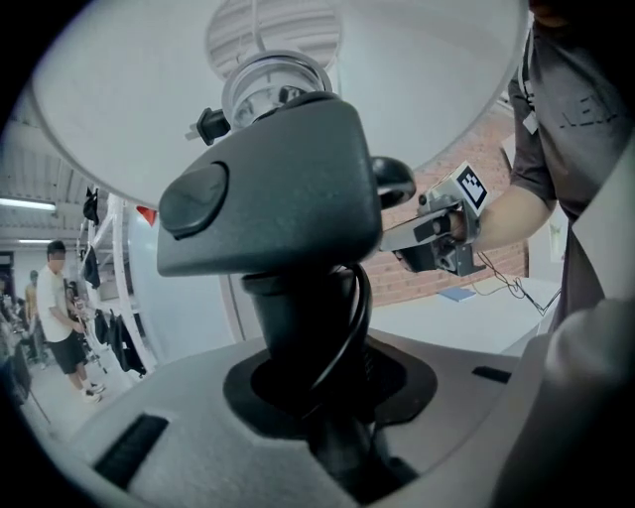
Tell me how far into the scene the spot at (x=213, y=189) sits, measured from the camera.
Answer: About 1.5 inches.
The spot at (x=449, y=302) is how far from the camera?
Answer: About 25.5 inches.
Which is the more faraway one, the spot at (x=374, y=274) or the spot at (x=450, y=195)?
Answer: The spot at (x=374, y=274).
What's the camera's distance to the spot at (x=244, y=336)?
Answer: About 13.9 inches.
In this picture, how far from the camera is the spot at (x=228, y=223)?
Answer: About 1.5 inches.
